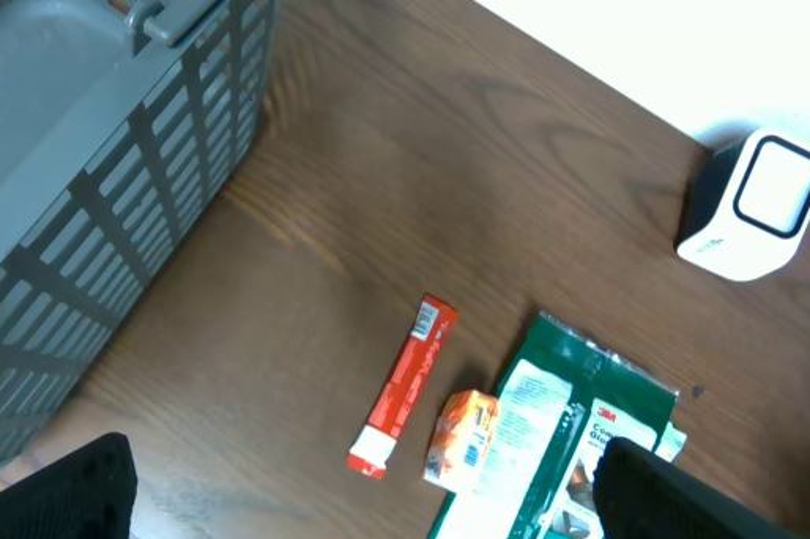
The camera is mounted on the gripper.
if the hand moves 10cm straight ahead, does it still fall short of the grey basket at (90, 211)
yes

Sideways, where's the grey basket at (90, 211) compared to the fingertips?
left: 12.3cm

